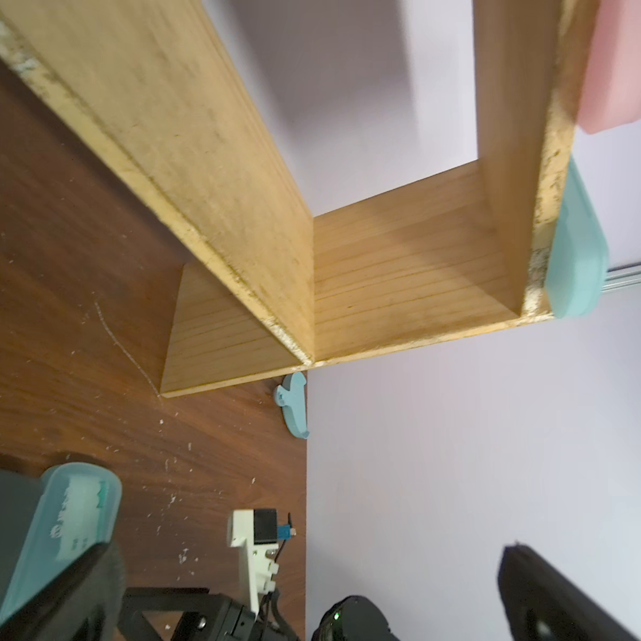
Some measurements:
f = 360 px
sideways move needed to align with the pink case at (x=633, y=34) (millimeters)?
Maybe 115 mm to the right.

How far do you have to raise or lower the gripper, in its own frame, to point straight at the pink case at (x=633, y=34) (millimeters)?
It's 125 mm up.

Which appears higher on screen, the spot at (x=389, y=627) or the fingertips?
The fingertips are higher in the picture.

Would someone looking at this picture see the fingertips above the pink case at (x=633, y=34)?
No.

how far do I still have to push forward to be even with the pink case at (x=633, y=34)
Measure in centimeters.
10.6 cm or so.

